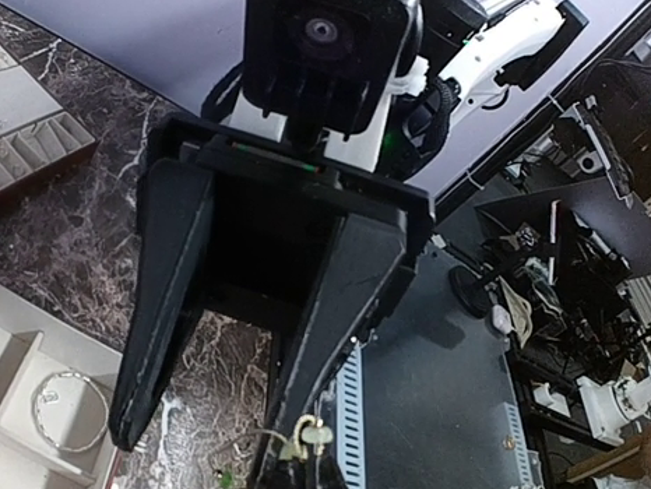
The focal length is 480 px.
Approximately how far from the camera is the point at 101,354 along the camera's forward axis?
32.5 centimetres

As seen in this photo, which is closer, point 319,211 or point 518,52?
point 319,211

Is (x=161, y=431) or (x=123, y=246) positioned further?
(x=123, y=246)

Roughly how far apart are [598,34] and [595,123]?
0.487 ft

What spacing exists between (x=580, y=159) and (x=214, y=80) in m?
0.71

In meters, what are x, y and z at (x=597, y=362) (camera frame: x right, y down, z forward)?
(2.086, 0.914, 3.210)

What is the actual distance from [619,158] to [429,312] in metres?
0.43

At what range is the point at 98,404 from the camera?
336 millimetres

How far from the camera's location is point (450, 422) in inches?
24.60

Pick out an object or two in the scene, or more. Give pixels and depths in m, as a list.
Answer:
- flat cream slotted tray (7, 123): 0.408 m

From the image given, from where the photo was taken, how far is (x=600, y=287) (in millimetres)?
3406

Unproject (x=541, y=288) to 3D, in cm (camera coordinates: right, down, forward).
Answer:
(151.1, 31.6, 312.6)

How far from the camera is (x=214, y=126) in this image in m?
0.16

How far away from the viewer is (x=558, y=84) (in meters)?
0.71

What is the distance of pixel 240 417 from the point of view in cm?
42.8

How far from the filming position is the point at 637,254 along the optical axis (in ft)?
11.61

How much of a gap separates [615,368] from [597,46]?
11.913 feet

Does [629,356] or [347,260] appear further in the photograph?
[629,356]
